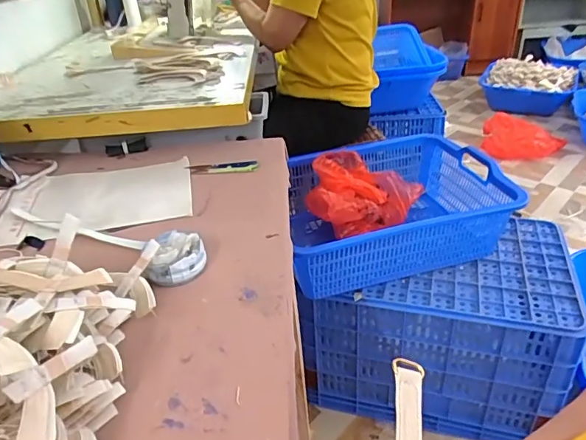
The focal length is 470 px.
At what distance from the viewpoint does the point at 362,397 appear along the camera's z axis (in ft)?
3.744

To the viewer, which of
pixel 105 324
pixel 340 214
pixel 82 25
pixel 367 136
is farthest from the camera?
pixel 82 25

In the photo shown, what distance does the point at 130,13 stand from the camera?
1.431 m

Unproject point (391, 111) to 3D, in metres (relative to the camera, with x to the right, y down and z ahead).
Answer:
(0.380, -0.419, 1.803)

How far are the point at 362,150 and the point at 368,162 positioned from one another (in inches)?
1.32

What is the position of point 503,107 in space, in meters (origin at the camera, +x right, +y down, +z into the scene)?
(1.205, -0.642, 2.665)

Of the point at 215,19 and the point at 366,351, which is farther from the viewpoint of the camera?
the point at 215,19

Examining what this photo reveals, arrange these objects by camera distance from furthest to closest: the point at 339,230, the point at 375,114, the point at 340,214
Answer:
the point at 375,114 → the point at 339,230 → the point at 340,214

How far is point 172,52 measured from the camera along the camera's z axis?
1.094 m

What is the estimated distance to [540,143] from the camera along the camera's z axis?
7.340 ft

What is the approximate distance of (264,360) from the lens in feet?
1.426

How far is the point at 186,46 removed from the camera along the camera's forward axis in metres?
1.133

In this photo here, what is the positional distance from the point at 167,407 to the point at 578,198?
1.986 metres

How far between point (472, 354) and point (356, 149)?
1.825 feet

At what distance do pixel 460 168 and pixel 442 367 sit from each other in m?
0.475

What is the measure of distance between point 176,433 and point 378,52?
1.796m

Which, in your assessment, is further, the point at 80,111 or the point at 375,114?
the point at 375,114

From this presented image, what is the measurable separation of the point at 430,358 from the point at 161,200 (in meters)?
0.662

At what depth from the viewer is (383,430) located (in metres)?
1.113

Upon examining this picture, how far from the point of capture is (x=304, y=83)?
3.872 feet

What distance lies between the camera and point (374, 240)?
2.915 ft

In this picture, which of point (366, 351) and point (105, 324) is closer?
point (105, 324)

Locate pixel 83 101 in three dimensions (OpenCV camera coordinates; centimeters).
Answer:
(-37.2, -21.0, 84.3)
